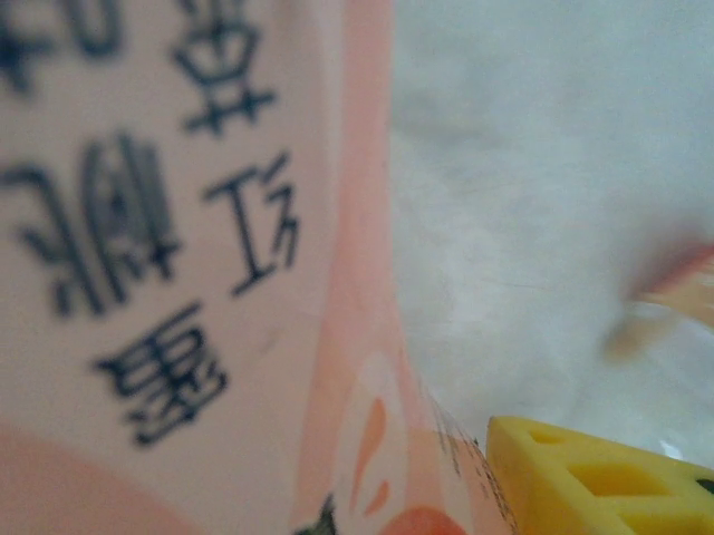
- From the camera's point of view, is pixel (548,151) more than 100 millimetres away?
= yep
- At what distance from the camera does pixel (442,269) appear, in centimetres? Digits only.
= 14
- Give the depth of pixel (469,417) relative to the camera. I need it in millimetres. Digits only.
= 172
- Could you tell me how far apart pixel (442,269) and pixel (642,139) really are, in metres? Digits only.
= 0.08
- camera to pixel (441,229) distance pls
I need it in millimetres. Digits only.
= 139
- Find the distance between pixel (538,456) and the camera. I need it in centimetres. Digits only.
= 7
